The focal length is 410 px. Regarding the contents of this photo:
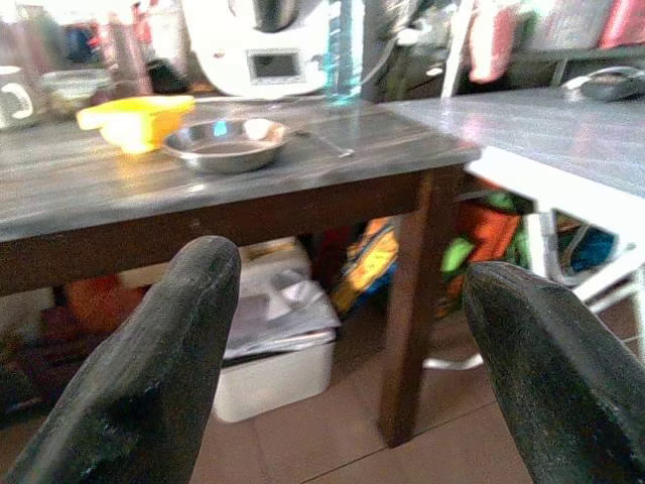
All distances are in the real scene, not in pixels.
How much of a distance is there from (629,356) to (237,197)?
0.422m

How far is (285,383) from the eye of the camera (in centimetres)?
100.6

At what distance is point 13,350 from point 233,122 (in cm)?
85.9

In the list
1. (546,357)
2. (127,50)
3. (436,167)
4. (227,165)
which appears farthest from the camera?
(127,50)

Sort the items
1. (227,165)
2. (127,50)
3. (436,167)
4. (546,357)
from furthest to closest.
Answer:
(127,50) > (436,167) > (227,165) > (546,357)

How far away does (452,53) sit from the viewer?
2.918ft

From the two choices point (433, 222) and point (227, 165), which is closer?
point (227, 165)

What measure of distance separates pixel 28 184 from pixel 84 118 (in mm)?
109

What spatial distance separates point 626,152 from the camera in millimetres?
548

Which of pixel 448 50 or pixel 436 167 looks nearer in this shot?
pixel 436 167

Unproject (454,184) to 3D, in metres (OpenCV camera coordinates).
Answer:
(0.190, -0.083, 0.598)

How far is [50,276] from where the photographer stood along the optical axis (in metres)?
0.427

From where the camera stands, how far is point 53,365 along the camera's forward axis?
1.007 metres

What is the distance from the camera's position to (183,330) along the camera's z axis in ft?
0.218

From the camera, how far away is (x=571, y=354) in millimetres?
65

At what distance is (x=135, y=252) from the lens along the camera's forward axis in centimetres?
45.2

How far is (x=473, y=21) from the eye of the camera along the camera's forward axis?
2.752 feet

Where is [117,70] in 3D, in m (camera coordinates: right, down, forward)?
(-0.417, -0.342, 0.812)

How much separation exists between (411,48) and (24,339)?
1.189m

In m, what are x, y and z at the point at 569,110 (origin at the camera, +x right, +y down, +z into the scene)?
(0.483, -0.256, 0.793)

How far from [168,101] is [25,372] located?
828 mm

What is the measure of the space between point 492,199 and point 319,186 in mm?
835
